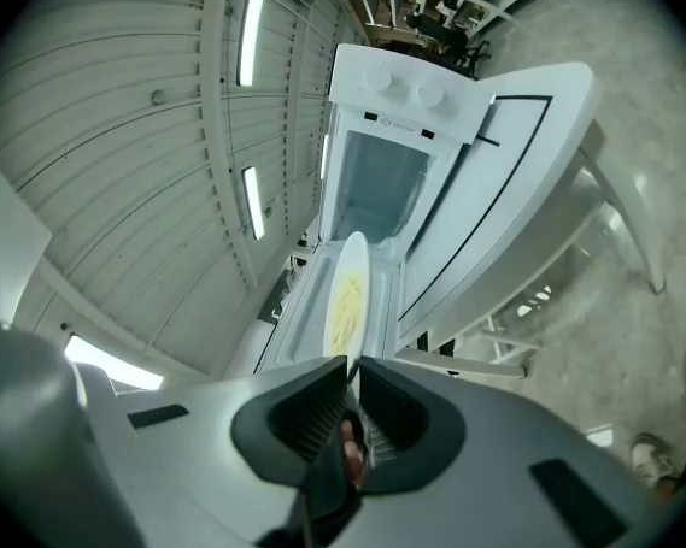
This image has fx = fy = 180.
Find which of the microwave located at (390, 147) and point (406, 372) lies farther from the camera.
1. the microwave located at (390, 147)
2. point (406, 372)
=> 1.
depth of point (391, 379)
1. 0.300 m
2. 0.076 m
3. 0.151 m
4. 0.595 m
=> 2.
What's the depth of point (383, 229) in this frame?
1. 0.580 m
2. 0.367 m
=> 1.
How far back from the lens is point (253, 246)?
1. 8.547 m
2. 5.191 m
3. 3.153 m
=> 3.
